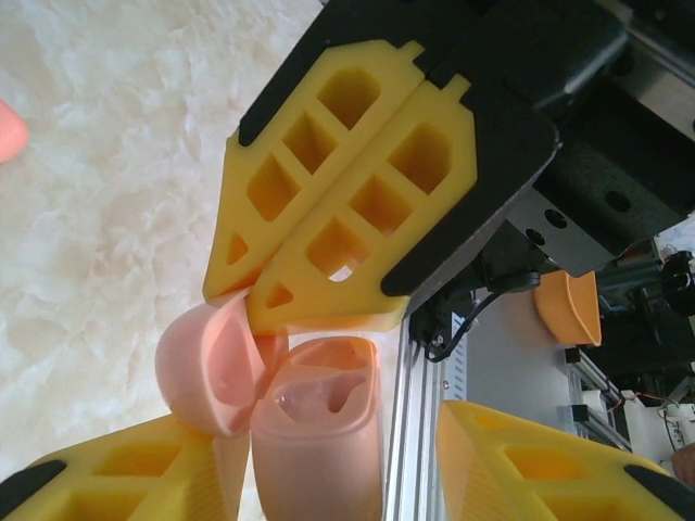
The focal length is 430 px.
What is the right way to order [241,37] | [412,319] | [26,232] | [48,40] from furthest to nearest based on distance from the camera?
[412,319] > [241,37] > [48,40] > [26,232]

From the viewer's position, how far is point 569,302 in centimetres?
72.5

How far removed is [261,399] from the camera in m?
0.074

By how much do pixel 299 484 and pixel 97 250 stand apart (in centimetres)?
23.5

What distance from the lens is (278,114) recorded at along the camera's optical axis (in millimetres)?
86

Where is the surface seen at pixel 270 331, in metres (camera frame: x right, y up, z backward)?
(-0.014, -0.014, -0.087)

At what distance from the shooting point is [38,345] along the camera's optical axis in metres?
0.215

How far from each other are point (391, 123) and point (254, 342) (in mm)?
51

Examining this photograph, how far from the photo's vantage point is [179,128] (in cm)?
31.5

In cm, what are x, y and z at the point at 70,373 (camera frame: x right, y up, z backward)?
(-14.1, -5.7, -22.1)

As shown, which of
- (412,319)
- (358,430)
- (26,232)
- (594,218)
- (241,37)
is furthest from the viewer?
(412,319)

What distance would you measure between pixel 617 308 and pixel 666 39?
10.234 ft

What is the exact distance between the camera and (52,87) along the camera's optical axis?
0.255 metres

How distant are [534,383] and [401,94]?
27.76 inches

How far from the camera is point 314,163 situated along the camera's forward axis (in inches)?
3.67

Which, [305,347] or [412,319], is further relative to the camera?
[412,319]

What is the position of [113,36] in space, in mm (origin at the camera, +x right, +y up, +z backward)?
(-159, 159, -295)

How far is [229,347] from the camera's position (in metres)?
0.076

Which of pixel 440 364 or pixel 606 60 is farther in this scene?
pixel 440 364

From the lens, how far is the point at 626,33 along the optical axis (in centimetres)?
7.0

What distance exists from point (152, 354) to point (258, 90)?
0.842 feet

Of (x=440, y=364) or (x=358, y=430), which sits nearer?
(x=358, y=430)
